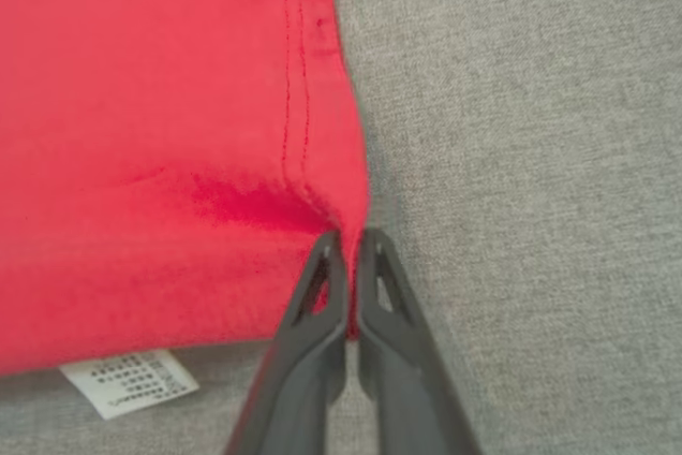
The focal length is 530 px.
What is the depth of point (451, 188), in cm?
15.6
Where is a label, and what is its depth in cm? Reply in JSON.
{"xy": [129, 381], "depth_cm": 15.5}
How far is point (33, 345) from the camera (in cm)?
16.2
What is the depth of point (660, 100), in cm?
15.2
